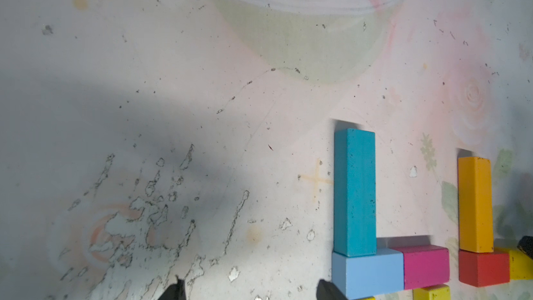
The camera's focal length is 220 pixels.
<question>Distance of the light blue block seen at <366, 271> from the gripper fingertips?</question>
<answer>approx. 10.8 cm</answer>
